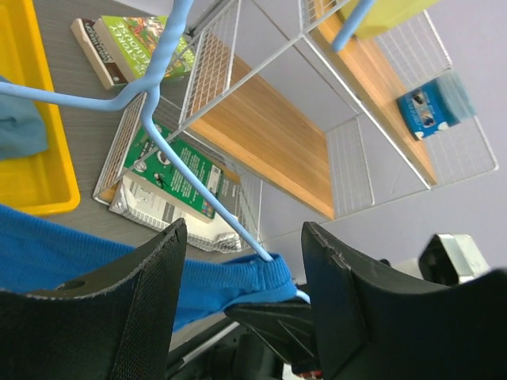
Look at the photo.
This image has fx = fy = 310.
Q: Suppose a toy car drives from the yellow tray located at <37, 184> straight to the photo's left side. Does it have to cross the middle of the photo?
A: no
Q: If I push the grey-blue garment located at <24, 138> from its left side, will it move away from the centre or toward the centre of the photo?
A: toward the centre
